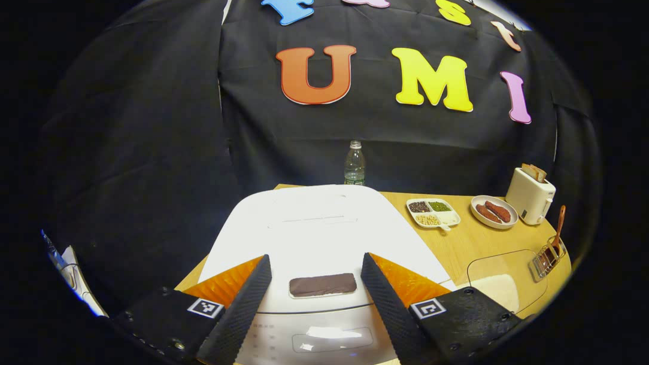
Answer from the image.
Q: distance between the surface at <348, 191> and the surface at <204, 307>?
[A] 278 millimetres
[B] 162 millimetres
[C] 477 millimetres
A
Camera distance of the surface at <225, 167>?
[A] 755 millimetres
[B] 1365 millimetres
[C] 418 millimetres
A
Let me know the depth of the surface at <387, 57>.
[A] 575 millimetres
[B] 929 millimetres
A
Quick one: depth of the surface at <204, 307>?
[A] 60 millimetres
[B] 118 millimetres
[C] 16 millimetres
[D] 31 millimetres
A
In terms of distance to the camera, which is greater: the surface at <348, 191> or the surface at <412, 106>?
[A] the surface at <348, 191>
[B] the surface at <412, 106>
B
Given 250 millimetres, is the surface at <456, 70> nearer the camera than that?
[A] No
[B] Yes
A
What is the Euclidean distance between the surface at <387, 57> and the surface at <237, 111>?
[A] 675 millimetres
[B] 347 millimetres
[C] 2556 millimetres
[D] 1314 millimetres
A
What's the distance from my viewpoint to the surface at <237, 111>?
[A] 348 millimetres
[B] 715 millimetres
B
